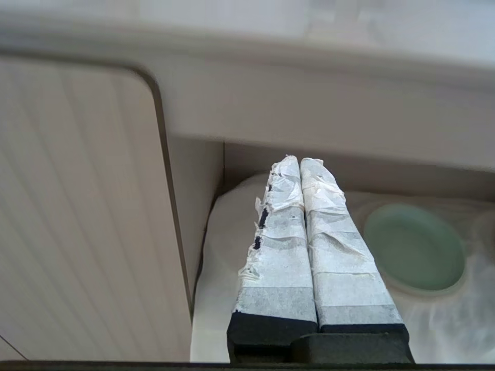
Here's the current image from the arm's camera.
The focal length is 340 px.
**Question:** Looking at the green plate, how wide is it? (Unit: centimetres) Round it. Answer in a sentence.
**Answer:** It measures about 19 centimetres.

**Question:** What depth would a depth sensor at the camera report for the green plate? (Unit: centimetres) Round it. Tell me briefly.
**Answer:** Roughly 68 centimetres.

